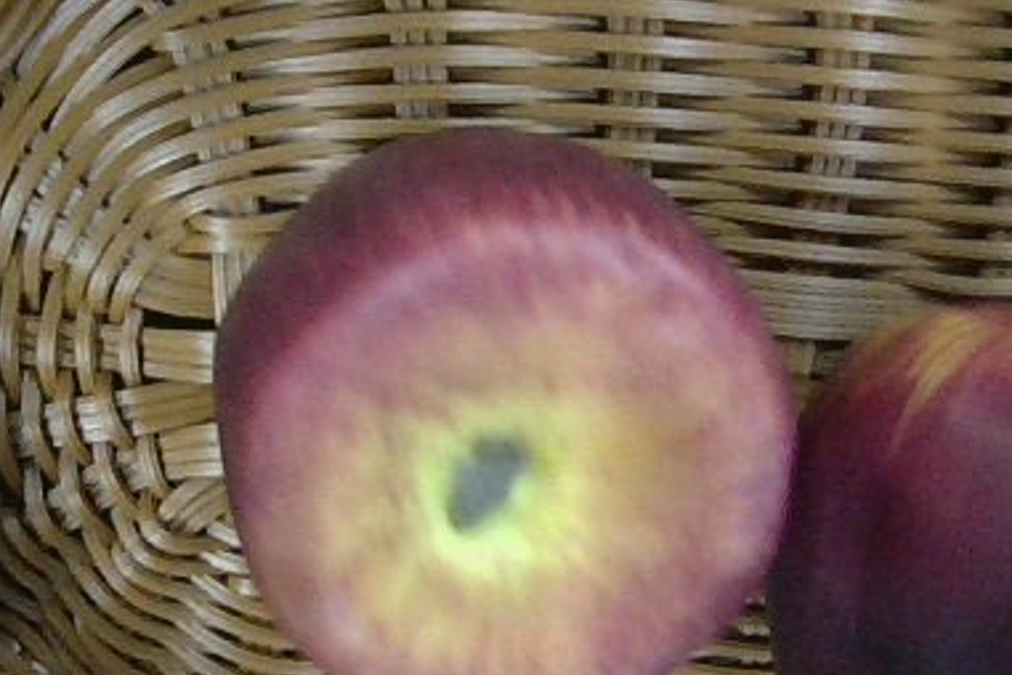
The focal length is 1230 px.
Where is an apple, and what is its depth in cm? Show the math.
Position in the image: (508, 402)
Opposite edges: (288, 225), (705, 642)
Span in the image = √((705 - 288)² + (642 - 225)²) = 590 px
Actual span ≈ 7.1 cm
Depth = focal length · actual span / span in the image = 1230 · 7.1 / 590 = 14.8 cm
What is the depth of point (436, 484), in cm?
13.8
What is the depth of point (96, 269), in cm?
19.7
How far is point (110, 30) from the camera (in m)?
0.189
